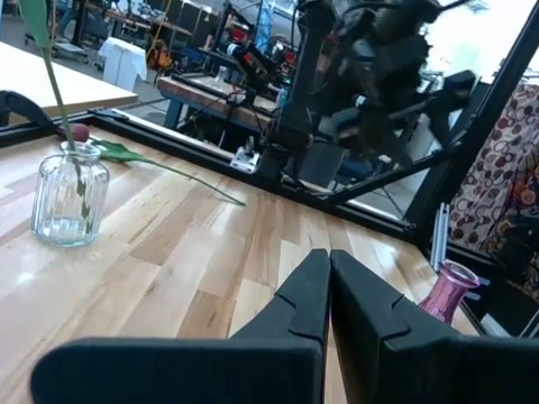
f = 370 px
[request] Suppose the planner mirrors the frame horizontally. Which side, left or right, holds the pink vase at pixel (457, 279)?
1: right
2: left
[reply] 2: left
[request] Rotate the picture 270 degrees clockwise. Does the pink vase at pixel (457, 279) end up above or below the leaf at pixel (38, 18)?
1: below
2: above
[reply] 2: above
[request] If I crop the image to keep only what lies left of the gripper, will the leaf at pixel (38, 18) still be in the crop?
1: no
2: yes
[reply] 2: yes
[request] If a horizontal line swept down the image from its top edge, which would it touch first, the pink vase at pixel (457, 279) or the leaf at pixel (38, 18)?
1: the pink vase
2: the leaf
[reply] 2: the leaf
